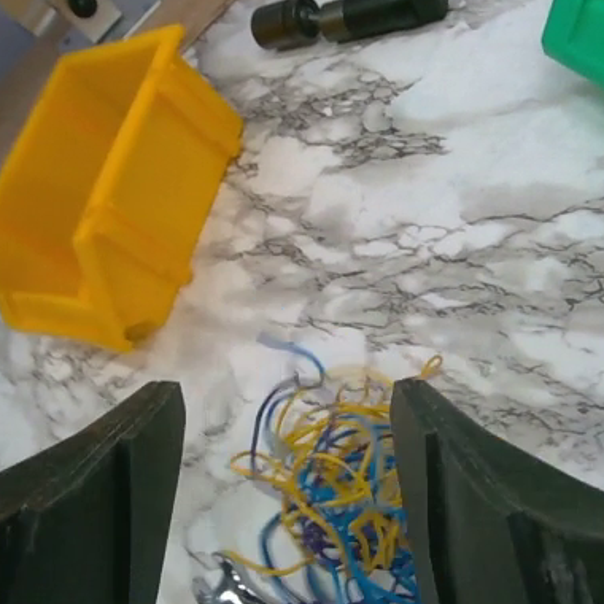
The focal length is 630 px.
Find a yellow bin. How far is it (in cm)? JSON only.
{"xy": [92, 215], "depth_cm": 31.0}
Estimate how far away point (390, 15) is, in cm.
35.6
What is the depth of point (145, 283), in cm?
34.7
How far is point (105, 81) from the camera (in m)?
0.408
